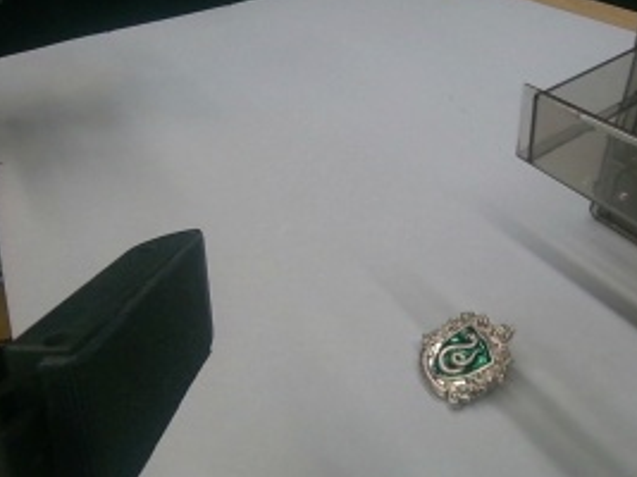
Q1. i wonder if the green crest badge is wider than 1 inch
[A] No
[B] Yes
A1. [B] Yes

